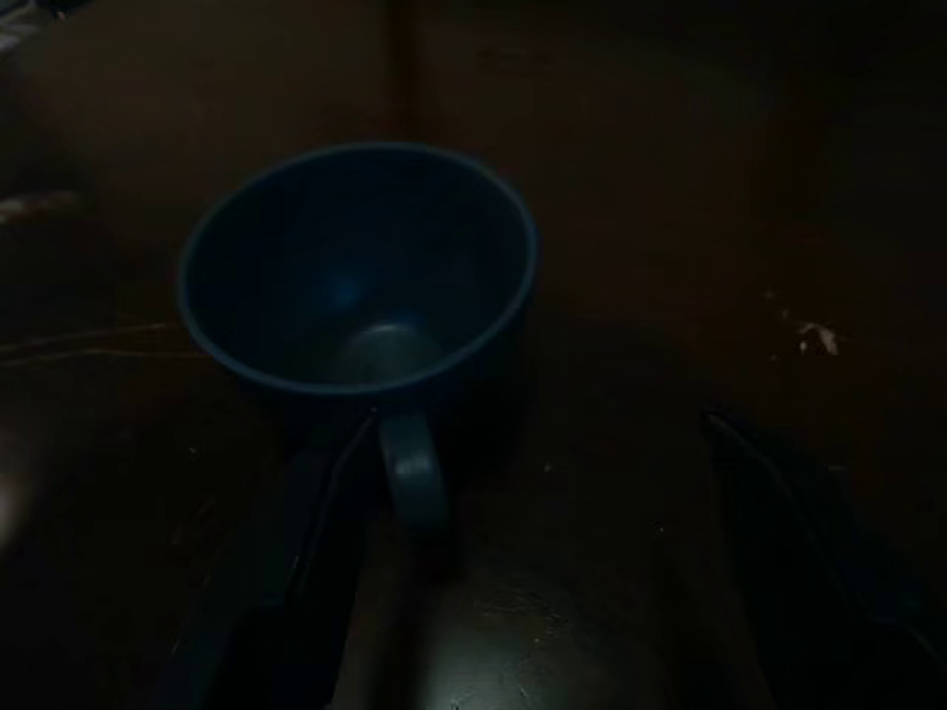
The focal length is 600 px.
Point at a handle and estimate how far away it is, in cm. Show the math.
Pixel: (413, 477)
Edges: (400, 416), (428, 537)
Apparent size = √((428 − 400)² + (537 − 416)²) = 124 px
Real size ≈ 2.7 cm
Distance = focal length × real size / apparent size = 600 × 2.7 / 124 = 13.1 cm
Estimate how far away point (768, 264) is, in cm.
24.5
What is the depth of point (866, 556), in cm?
6.9
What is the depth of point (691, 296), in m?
0.235
